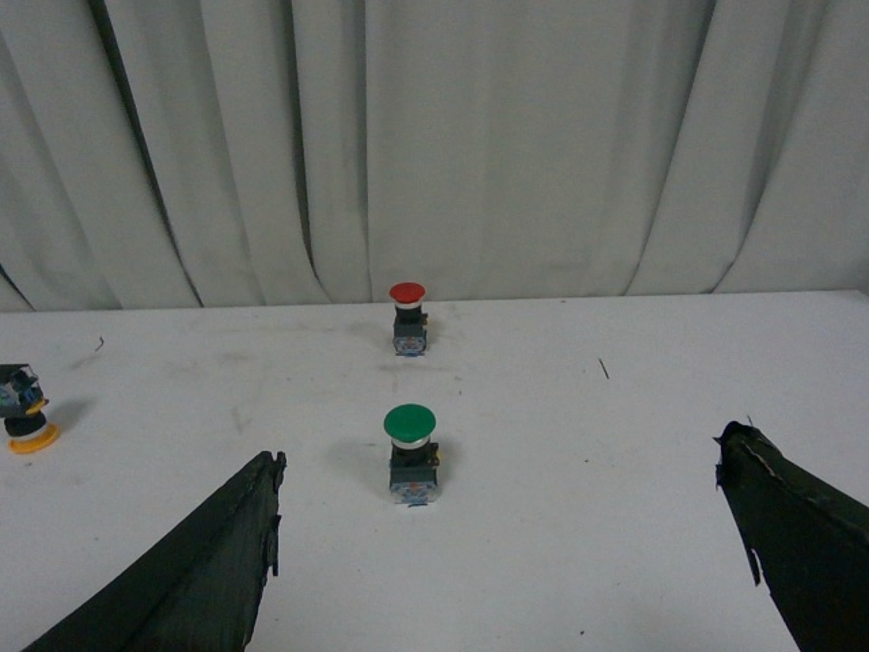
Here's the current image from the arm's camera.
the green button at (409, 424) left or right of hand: left
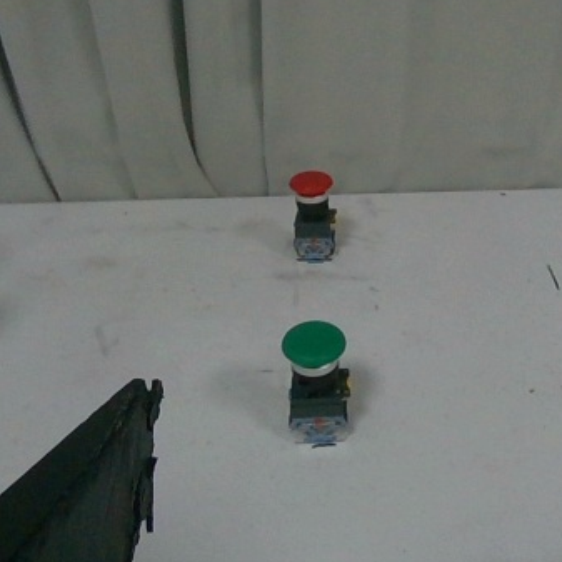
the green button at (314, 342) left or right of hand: left
